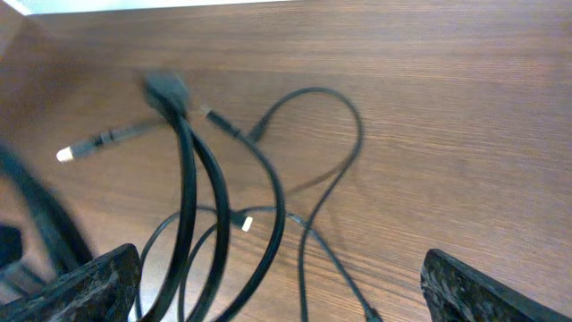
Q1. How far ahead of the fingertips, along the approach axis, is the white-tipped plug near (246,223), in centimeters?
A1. About 24.6 centimeters

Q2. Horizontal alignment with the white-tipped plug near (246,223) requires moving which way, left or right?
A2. Left

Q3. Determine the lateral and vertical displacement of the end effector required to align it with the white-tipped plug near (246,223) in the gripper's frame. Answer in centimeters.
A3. 5.2 centimeters left and 16.7 centimeters down

